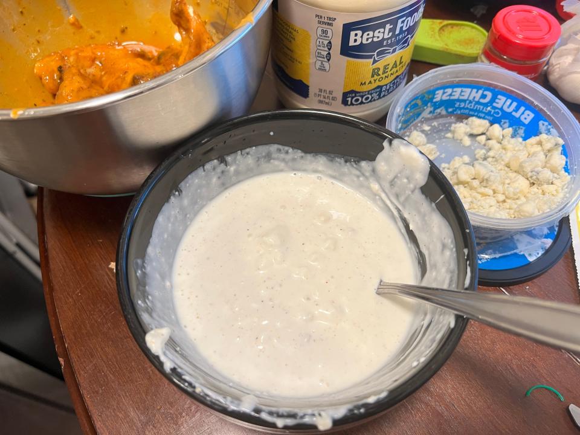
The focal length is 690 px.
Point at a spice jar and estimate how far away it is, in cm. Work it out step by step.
Pixel: (521, 40)
Opposite edges: (480, 61), (556, 19)
Size in pixels = sqrt((556 - 480)^2 + (61 - 19)^2) = 87 px
Actual size ≈ 5.7 cm
Depth = focal length * actual size / size in pixels = 690 * 5.7 / 87 = 45.2 cm
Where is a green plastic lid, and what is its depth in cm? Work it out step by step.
Pixel: (448, 41)
Opposite edges: (415, 43), (484, 40)
Size in pixels = sqrt((484 - 415)^2 + (43 - 40)^2) = 69 px
Actual size ≈ 5.0 cm
Depth = focal length * actual size / size in pixels = 690 * 5.0 / 69 = 50.0 cm
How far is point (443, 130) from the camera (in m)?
0.479
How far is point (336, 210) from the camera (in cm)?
42.9
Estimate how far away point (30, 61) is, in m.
0.457
